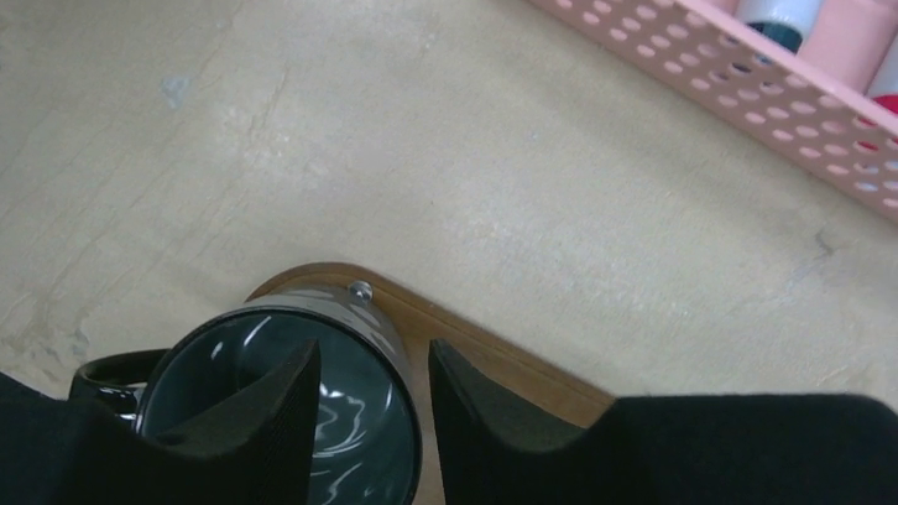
Sideways adjustment for the dark cup at (160, 386)? -> 0.07m left
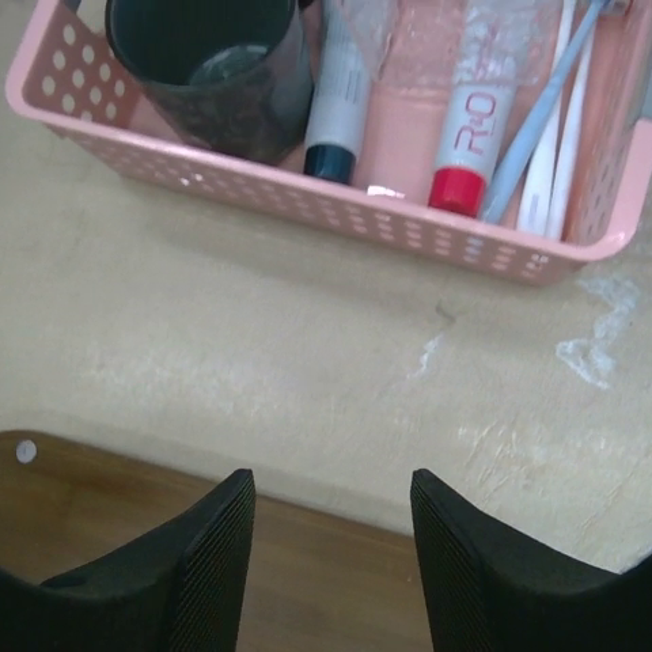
Sideways adjustment for the dark grey mug at (213, 53)? -> 0.07m left
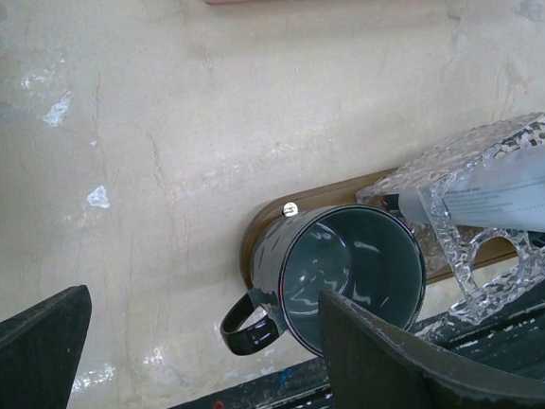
Sideways adjustment for the glossy dark blue mug at (342, 248)? -> 0.10m right
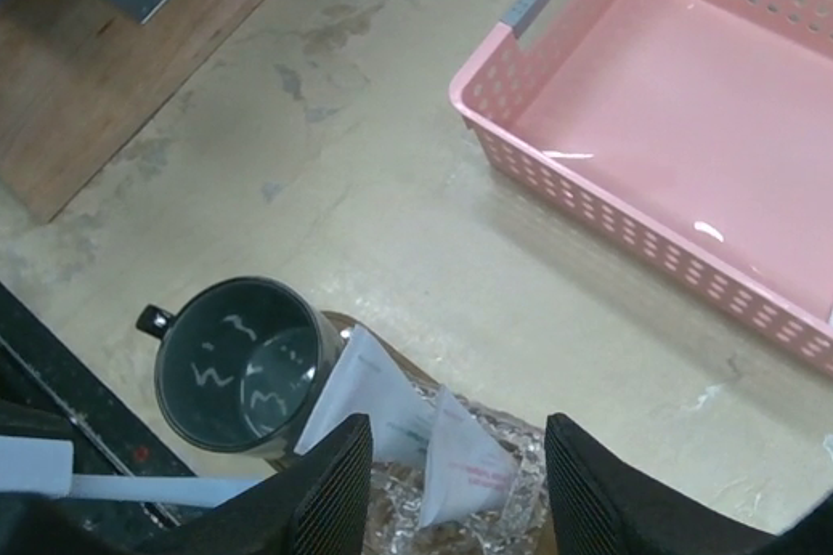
Sideways adjustment for the dark mug at (251, 347)? -> 0.13m left
